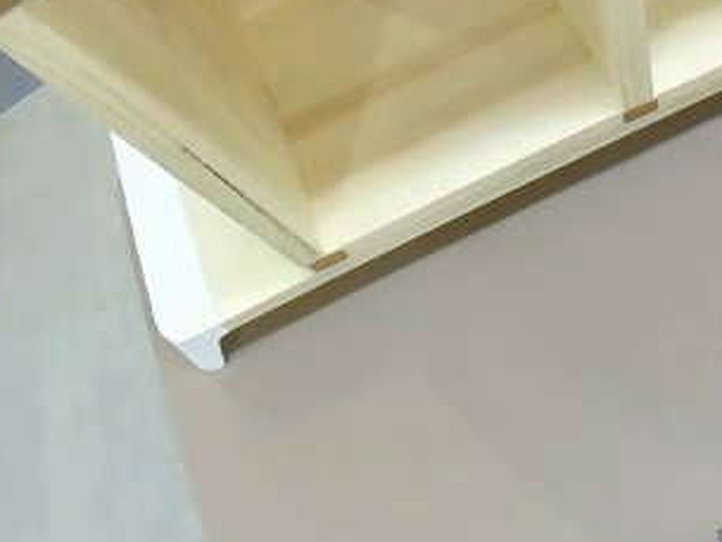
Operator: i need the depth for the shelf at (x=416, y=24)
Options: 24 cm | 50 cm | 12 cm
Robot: 50 cm
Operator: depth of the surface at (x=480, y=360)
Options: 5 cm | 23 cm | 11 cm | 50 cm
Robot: 50 cm
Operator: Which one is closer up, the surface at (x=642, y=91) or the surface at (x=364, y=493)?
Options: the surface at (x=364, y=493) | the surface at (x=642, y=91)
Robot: the surface at (x=642, y=91)
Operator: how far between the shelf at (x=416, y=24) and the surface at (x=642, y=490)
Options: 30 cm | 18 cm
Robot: 30 cm
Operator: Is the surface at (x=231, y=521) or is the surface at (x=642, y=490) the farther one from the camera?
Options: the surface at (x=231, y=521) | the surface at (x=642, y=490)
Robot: the surface at (x=231, y=521)
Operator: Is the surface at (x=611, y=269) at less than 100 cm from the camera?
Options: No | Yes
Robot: Yes
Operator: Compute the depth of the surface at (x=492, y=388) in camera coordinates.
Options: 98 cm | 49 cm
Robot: 49 cm
